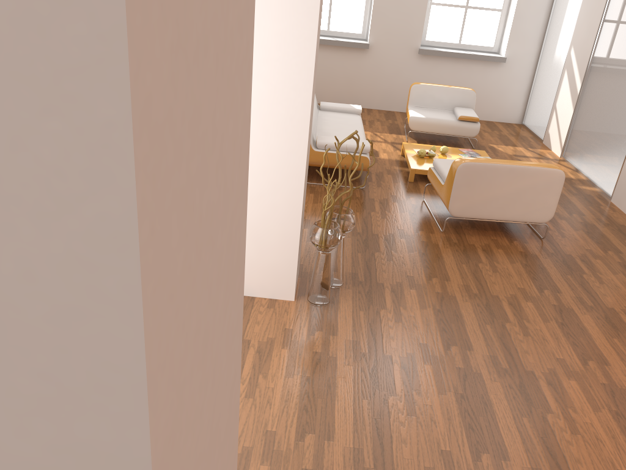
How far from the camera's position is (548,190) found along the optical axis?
4.45 metres

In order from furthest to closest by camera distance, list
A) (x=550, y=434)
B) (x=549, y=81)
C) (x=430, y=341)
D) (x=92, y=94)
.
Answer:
(x=549, y=81) > (x=430, y=341) > (x=550, y=434) > (x=92, y=94)

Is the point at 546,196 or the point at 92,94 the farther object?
the point at 546,196

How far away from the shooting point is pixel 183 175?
0.49m

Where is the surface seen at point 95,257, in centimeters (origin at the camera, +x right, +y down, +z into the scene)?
(-16, 2, 40)

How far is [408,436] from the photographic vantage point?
99.4 inches

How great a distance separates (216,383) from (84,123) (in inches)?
20.8

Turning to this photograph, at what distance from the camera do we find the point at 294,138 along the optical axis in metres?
3.02

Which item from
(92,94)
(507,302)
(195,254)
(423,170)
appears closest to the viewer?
(92,94)

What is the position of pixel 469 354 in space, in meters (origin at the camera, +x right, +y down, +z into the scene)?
(0.90, 0.69, 3.13)

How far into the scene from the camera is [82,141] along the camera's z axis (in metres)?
0.36

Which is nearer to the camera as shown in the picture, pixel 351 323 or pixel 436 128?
pixel 351 323

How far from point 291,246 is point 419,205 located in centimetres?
220

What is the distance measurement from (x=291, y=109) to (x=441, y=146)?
13.1ft

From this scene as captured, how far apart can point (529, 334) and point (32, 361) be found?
11.0 feet

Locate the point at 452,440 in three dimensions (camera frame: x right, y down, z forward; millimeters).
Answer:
(650, 957, 2522)

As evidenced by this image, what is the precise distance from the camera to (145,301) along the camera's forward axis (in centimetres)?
42

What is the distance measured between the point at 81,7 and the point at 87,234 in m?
0.15

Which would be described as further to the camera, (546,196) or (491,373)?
(546,196)

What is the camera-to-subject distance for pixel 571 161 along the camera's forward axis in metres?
6.84

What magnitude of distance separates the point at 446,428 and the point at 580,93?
5.66 m

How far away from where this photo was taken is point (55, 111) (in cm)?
35

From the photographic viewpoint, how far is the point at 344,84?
869 centimetres
